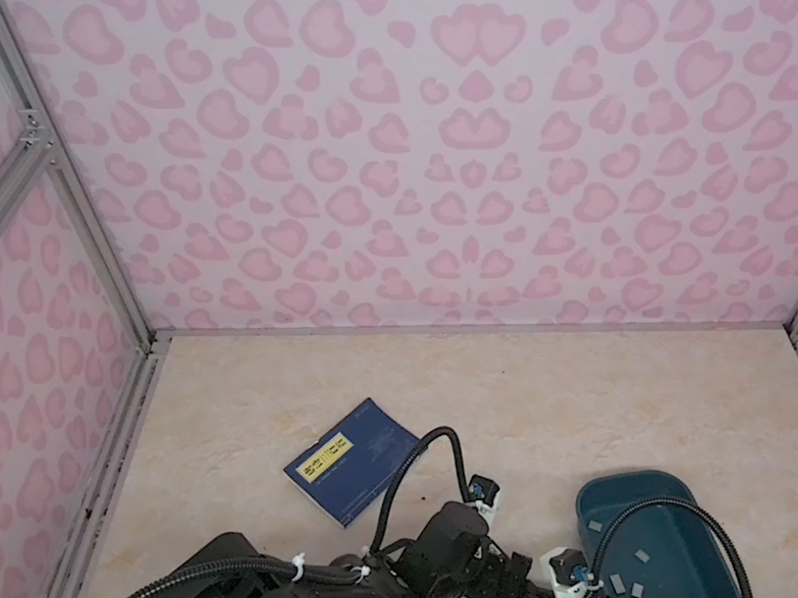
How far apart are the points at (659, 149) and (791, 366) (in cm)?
46.3
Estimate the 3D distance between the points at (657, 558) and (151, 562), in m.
0.703
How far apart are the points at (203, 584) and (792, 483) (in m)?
0.884
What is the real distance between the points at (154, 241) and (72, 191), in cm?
14.2
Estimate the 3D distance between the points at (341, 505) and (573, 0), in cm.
74.1
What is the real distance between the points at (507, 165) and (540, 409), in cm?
38.8
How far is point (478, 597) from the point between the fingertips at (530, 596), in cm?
7.2
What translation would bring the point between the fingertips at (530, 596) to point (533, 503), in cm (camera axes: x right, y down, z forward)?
2.7, -8.9, 16.2
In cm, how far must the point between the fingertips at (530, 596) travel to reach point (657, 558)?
21.3
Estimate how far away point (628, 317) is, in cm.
126.0
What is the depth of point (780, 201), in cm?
106.8
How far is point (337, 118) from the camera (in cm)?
97.0
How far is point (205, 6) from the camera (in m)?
0.860
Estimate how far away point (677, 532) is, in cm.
96.5
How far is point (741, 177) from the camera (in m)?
1.042
